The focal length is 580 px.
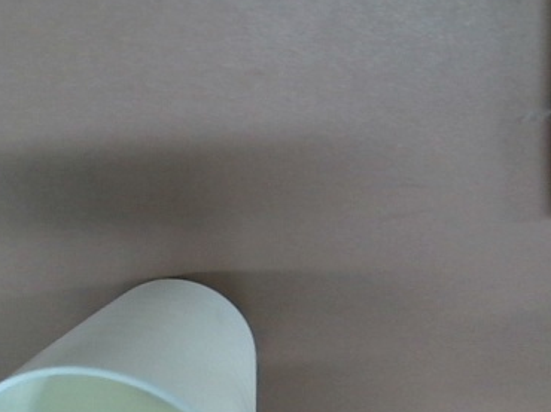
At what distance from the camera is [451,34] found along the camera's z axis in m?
0.19

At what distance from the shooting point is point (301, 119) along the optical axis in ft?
0.64

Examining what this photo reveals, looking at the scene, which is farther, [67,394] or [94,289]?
[94,289]

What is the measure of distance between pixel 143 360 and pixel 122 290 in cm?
7.3

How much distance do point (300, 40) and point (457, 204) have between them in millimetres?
78

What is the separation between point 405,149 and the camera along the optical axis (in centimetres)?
19.7

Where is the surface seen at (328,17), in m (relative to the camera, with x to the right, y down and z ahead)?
(0.017, -0.060, 0.189)

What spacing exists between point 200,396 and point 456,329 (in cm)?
11.4

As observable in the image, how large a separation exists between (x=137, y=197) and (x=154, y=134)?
0.02 metres

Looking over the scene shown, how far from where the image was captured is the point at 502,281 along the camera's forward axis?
0.678 feet

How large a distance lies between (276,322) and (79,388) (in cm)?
7.0

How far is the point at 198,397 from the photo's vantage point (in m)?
0.13

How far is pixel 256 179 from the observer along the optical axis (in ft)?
0.65

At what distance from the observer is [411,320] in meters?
0.21

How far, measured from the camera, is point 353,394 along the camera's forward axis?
0.695 feet

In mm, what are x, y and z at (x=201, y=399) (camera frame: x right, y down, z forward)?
(-17, 45, 131)

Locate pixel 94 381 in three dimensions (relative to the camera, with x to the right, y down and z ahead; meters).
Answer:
(-0.061, 0.059, 0.191)

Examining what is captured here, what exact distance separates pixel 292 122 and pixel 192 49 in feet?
0.13

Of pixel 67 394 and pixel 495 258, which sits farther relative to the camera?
pixel 495 258

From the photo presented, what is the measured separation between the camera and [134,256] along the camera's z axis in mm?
199
